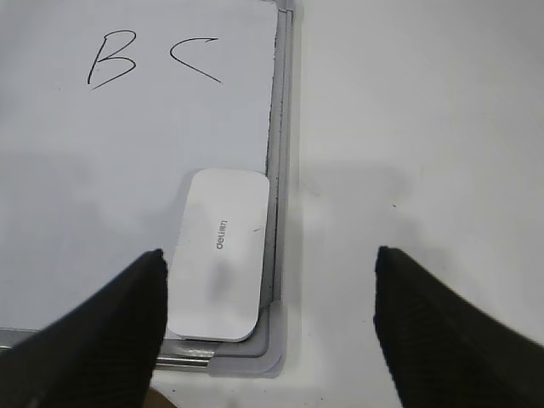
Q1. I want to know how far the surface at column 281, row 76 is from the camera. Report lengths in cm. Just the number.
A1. 44.3

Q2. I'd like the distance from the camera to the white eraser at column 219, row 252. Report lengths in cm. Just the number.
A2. 28.5

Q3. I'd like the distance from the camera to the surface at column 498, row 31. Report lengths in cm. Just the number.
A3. 51.1

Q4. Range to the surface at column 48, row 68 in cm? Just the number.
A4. 43.4

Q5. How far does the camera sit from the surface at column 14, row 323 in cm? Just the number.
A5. 28.5

